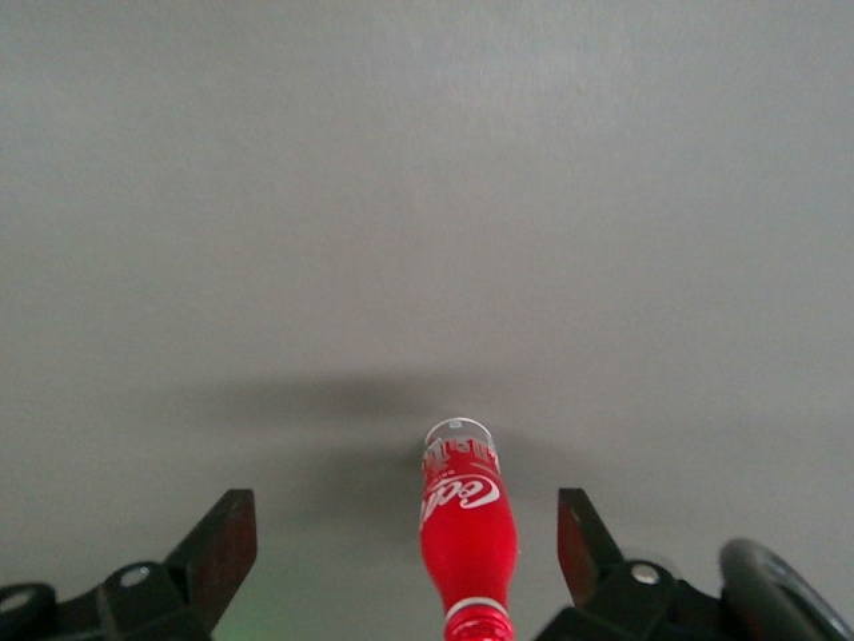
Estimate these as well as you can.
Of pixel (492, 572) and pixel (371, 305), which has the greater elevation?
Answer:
pixel (492, 572)
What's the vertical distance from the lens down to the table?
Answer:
about 34.4 cm
